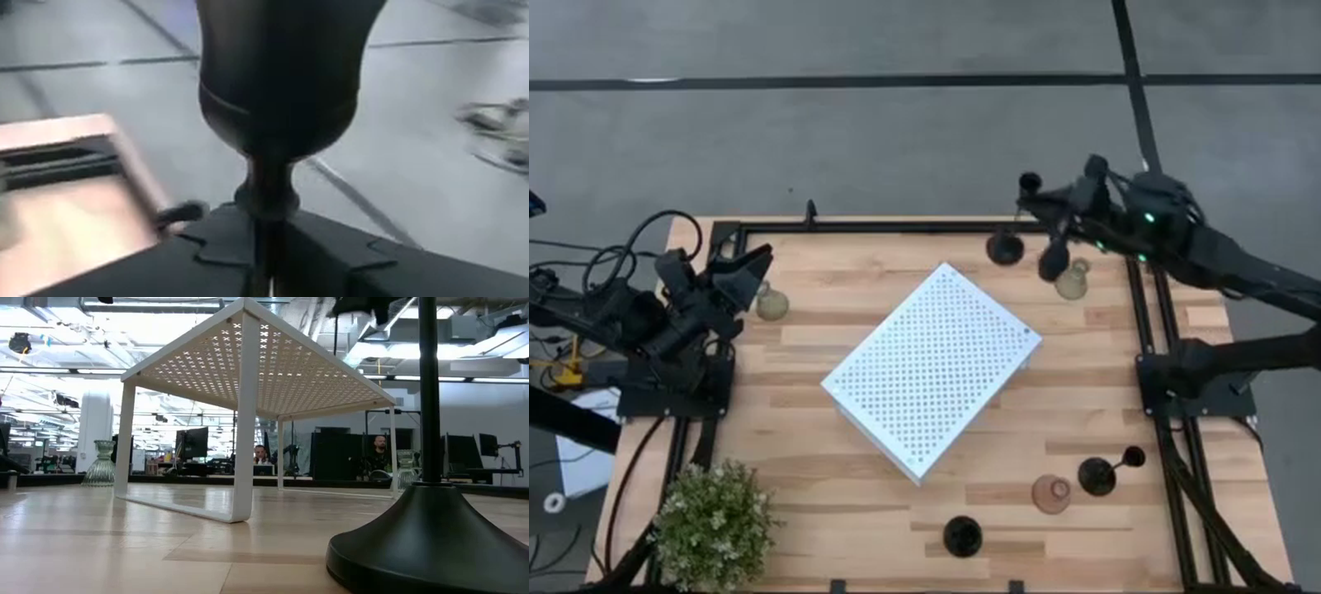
I'd like the distance from the camera to the spot at pixel (494,86). Give it in metres. Round it. Reply in plain English.
Answer: From where the picture was taken, the spot at pixel (494,86) is about 4.2 m away.
Is the spot at pixel (184,58) less than 2 m from the camera? Reply YES or NO.
Answer: NO
How far back from the lens is the spot at pixel (458,241)? Give it in metres. Round it. Reply in plain English.
Answer: The spot at pixel (458,241) is at a depth of 2.4 m.
Tell me how far into the scene the spot at pixel (379,96) sits, measured from the camera. Give it in metres. Round it. Reply in plain English.
Answer: From the lens, the spot at pixel (379,96) is about 3.6 m away.
closer to camera: the spot at pixel (372,129) or the black candle stick holder located at (292,20)? Reply in plain English.
Answer: Of the black candle stick holder located at (292,20) and the spot at pixel (372,129), the one nearer the lens is the black candle stick holder located at (292,20).
From this vantage point, how far off is the spot at pixel (52,102)? Give it in metres. Round it. Reply in plain English.
Answer: The z-distance from the camera to the spot at pixel (52,102) is 2.7 m.
Give me the range from the camera to the spot at pixel (429,197). Give it in metres. Round it. Reply in plain English.
Answer: The z-distance from the camera to the spot at pixel (429,197) is 2.7 m.
What's the straight distance from the spot at pixel (494,86) over to the black candle stick holder located at (292,20)? Give it in metres. Round it. Reply in plain English.
Answer: Taking depth into account, the spot at pixel (494,86) and the black candle stick holder located at (292,20) are 4.5 m apart.
